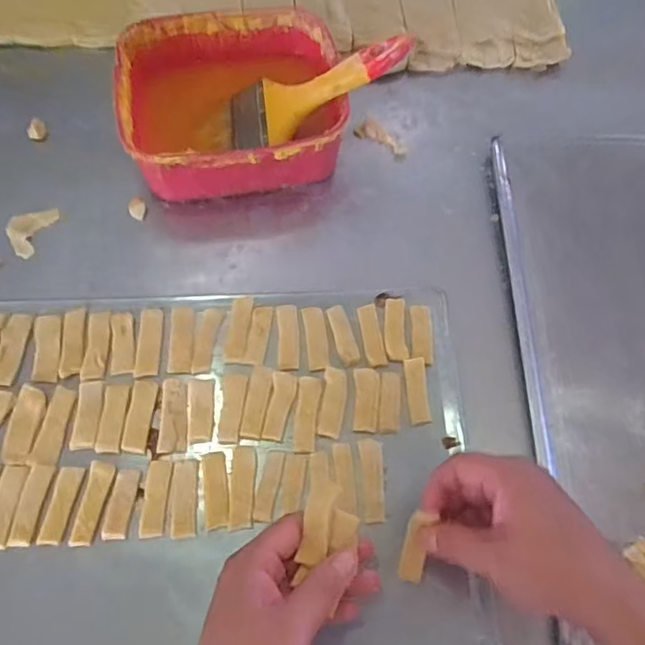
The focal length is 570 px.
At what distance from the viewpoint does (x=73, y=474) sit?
1.396 ft

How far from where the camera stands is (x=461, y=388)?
46.2cm

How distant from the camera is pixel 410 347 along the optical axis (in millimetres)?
471

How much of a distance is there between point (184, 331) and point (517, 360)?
279mm

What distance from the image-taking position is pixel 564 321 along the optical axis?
483 millimetres

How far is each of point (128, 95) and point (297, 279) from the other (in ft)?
0.732

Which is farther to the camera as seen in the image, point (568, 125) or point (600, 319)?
point (568, 125)

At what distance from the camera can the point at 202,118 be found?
565 mm

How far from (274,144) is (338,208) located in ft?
0.285

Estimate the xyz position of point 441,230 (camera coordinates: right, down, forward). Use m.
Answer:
(0.112, -0.087, 0.535)

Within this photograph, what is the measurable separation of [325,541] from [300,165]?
31.9 cm

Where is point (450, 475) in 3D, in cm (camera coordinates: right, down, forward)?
(8.1, 9.7, 36.0)

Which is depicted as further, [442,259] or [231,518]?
[442,259]

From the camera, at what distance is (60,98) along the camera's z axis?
1.882 feet

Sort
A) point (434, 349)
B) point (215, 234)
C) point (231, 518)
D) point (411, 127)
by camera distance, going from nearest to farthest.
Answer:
point (231, 518) < point (434, 349) < point (215, 234) < point (411, 127)

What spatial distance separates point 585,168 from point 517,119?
0.089 m

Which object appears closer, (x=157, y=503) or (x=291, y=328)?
(x=157, y=503)

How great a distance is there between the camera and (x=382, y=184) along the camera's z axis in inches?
21.74

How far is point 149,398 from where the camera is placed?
452 mm

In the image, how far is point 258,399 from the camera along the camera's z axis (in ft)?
1.485

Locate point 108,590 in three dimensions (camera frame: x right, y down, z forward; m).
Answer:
(-0.147, 0.185, 0.391)

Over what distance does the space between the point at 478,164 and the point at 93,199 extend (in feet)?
1.213

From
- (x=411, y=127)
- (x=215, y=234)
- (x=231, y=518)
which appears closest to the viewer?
(x=231, y=518)
